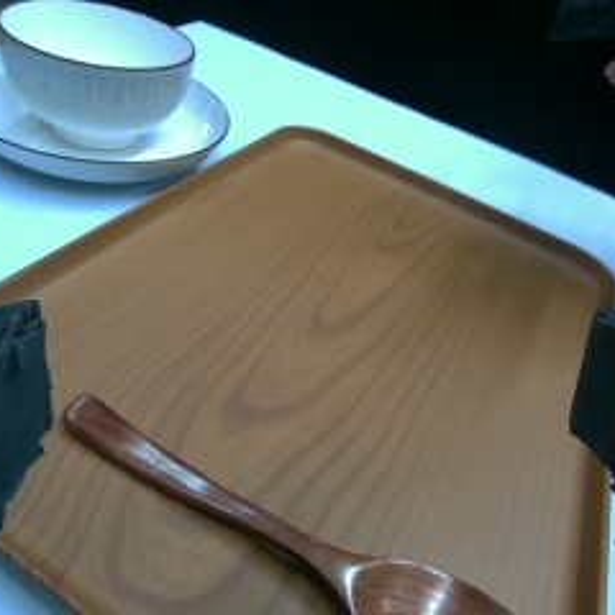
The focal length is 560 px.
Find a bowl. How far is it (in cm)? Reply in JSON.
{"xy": [75, 85], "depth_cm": 30.3}
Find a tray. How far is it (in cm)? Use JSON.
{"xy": [324, 324], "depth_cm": 28.9}
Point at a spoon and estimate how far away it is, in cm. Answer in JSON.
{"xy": [377, 582], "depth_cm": 18.6}
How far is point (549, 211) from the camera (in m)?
0.46
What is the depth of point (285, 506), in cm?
20.6
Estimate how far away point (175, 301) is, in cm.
27.7
